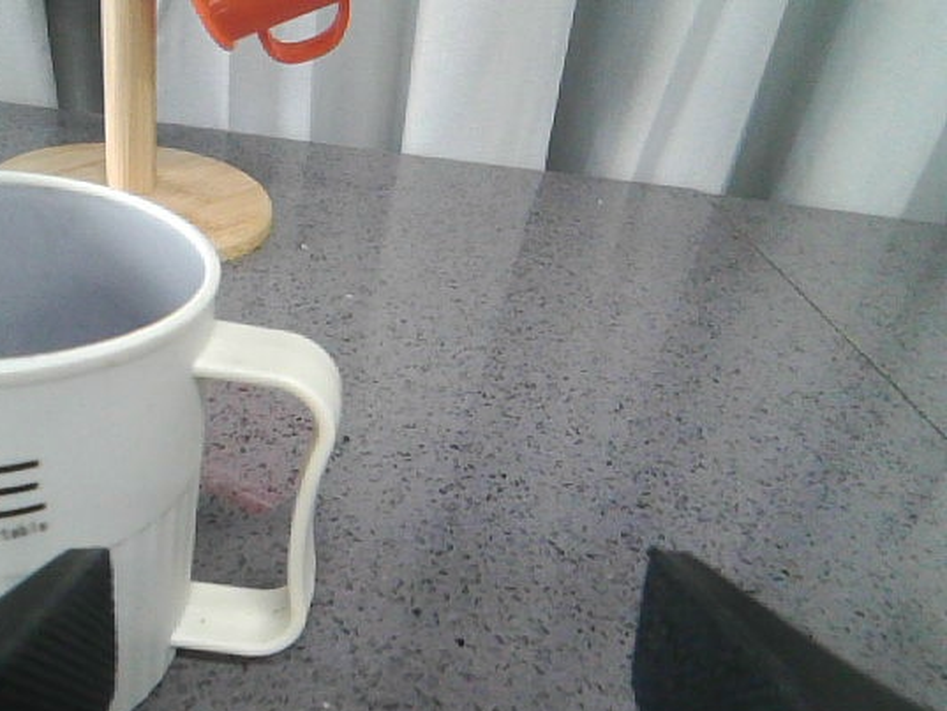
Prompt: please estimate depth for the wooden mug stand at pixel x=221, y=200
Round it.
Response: As far as I can tell, the wooden mug stand at pixel x=221, y=200 is 42cm from the camera.

